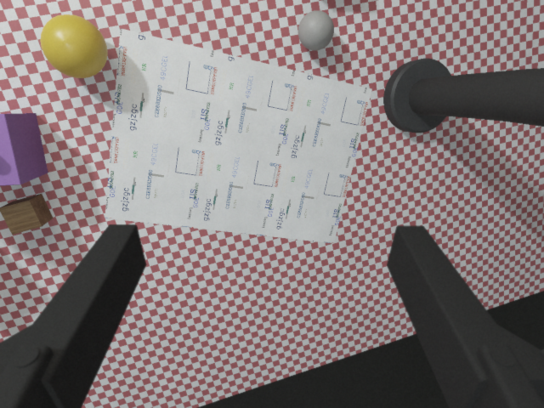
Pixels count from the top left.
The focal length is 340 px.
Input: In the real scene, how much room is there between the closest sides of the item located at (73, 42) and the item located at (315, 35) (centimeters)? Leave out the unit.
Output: 20.0
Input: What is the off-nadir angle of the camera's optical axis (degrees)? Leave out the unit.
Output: 20
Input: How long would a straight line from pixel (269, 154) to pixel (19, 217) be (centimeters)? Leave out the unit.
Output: 28.1
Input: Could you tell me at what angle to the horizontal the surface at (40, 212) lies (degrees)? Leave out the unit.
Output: 89
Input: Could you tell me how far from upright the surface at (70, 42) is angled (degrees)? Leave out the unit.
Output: 80
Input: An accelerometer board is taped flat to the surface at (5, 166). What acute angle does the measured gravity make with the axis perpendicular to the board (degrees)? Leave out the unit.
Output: 0
